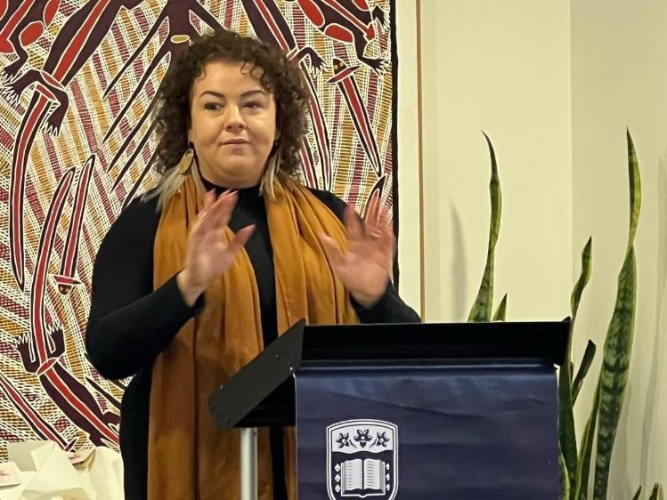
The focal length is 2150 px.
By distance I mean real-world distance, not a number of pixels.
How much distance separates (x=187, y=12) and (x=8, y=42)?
1.48 feet

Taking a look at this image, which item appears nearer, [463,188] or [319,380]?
[319,380]

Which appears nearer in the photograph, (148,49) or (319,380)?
(319,380)

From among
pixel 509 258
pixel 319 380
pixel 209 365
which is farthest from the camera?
pixel 509 258

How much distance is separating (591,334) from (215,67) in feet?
4.62

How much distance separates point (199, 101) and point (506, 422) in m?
1.95

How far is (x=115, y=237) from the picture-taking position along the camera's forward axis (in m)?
4.91

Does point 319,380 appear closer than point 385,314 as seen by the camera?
Yes

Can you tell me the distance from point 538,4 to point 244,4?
92 centimetres

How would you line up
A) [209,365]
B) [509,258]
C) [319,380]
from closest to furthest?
[319,380] < [209,365] < [509,258]

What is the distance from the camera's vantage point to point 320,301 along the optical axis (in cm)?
481

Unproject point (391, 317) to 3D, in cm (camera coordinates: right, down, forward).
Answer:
(13, 15, 493)

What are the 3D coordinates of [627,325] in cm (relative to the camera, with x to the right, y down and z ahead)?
(69, 18, 500)

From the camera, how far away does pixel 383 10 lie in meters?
5.33

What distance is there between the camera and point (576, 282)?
5661 millimetres

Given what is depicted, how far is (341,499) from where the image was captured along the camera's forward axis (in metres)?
3.00

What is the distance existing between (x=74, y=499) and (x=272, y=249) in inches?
28.0

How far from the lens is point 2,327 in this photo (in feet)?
15.8

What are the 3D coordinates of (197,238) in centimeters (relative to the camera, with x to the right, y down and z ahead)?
(-30, -2, 479)

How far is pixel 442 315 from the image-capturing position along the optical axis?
17.7ft

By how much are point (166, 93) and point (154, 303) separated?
59cm

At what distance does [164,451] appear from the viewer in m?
4.69

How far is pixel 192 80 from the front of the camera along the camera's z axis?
4.95 m
